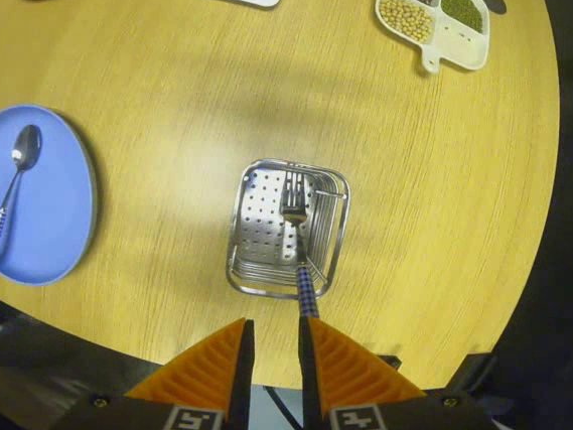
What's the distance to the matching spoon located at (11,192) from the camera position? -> ~27.9 cm
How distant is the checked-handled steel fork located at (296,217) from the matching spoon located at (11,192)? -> ~32.3 cm
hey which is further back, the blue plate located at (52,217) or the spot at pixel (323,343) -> the blue plate located at (52,217)
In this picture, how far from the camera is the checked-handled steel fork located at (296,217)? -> ~30.0 cm
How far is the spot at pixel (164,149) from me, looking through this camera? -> ~30.4 cm
